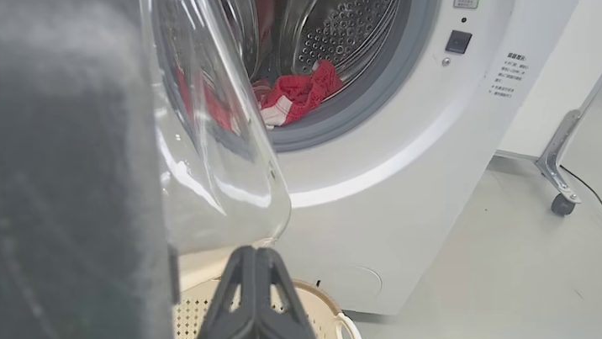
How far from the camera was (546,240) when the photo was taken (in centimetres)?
99.2

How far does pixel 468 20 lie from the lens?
411 mm

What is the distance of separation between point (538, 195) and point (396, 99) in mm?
882

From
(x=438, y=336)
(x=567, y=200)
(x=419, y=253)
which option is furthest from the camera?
(x=567, y=200)

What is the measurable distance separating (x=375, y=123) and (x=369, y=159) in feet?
0.148

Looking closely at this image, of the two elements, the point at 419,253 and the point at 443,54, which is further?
the point at 419,253

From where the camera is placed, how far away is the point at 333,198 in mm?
506

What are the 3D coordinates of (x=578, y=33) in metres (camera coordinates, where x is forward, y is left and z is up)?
(0.977, -0.598, 0.294)

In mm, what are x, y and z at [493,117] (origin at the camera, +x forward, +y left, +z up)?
(456, -195, 52)

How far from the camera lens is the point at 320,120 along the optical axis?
0.466 meters

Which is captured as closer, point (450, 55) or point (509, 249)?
point (450, 55)

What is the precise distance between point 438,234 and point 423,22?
0.880 ft

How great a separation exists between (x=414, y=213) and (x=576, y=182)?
0.982 metres

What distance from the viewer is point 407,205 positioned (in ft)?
1.698

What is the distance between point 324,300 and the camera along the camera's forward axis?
0.507 metres

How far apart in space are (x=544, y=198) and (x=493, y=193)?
14.8cm

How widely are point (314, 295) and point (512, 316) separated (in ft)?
1.448

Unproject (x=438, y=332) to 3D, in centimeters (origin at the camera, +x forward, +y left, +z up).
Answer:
(68.7, -21.8, -26.4)

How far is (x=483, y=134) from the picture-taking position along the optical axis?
1.528 ft

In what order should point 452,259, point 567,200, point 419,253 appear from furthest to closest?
point 567,200
point 452,259
point 419,253

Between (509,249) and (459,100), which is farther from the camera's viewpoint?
(509,249)

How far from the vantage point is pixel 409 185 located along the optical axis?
0.500 m

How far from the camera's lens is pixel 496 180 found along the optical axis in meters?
1.168
